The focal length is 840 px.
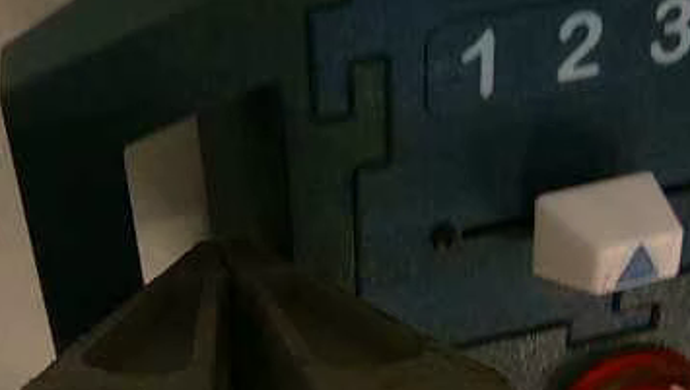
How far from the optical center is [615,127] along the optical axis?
13.4 cm

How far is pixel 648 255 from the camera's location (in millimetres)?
133

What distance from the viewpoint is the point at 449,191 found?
0.128m

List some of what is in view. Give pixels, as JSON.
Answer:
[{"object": "handle", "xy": [65, 125]}]

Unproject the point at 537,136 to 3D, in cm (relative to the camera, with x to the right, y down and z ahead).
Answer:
(2.7, -0.9, 12.9)

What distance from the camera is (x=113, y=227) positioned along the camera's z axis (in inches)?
4.27

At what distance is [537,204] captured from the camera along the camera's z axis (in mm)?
134

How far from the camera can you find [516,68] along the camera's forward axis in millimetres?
121

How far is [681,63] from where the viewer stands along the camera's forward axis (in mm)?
132

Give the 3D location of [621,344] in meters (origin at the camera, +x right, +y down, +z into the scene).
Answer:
(0.046, 0.025, 0.161)

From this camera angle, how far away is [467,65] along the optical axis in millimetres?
117

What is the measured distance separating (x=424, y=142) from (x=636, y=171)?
38mm

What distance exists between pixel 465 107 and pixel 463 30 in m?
0.012

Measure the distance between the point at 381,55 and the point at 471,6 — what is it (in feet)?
0.043

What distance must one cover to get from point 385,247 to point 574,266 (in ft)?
0.091
